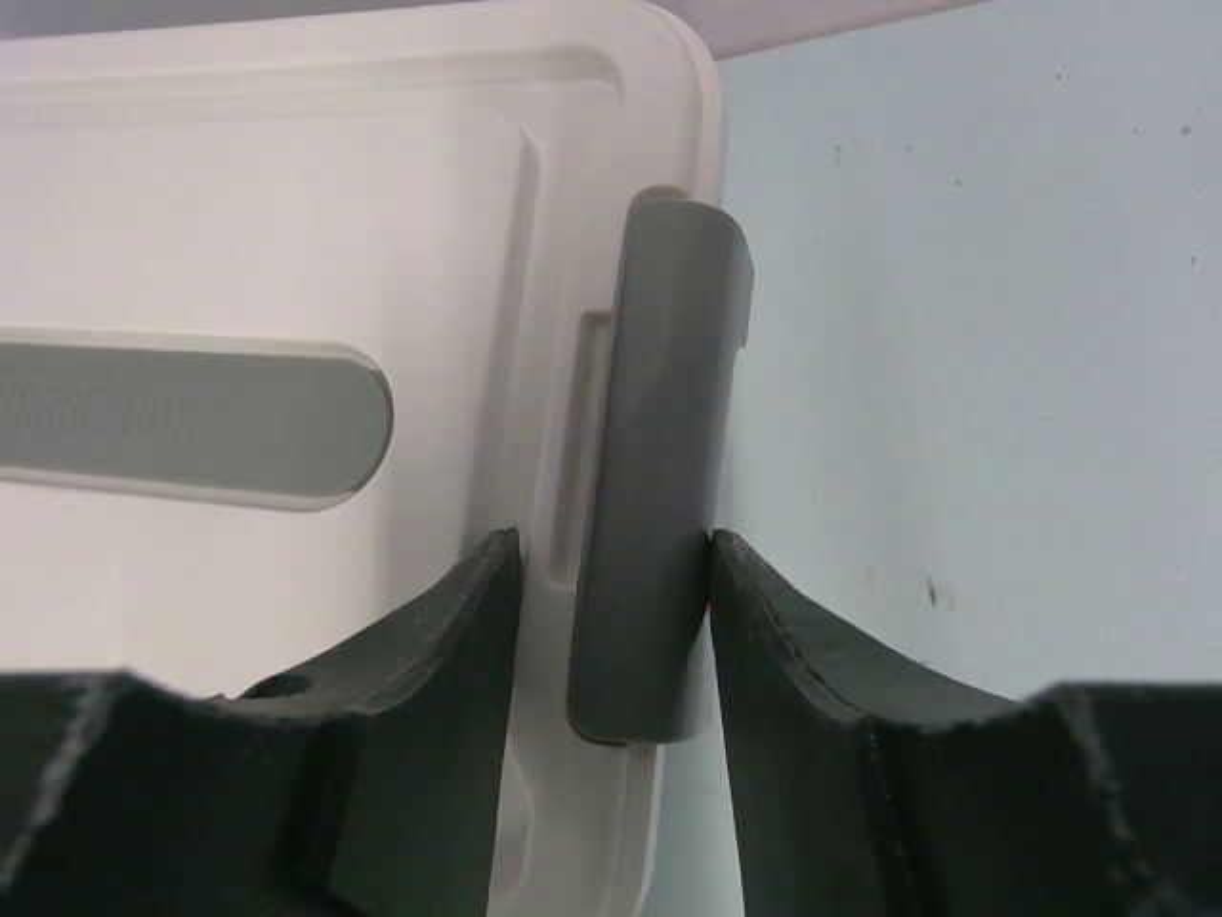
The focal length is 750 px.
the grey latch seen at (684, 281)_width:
2.2 cm
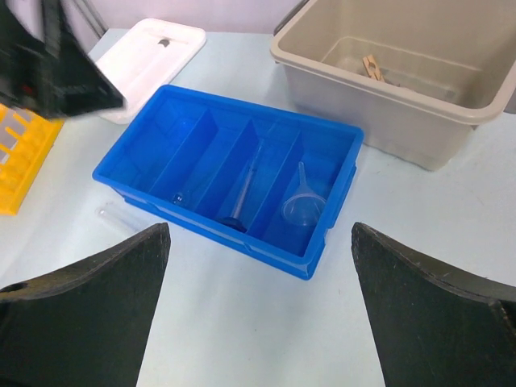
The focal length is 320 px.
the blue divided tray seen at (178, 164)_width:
20.6 cm
